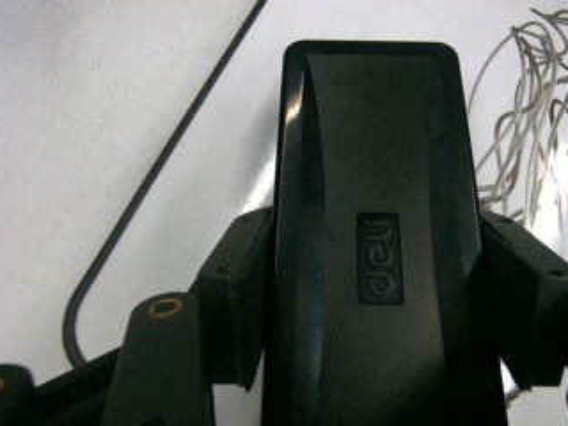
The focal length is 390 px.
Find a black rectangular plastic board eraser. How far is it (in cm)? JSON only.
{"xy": [380, 352], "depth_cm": 7.2}
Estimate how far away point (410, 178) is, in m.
0.084
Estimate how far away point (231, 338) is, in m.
0.066
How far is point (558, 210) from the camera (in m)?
0.123
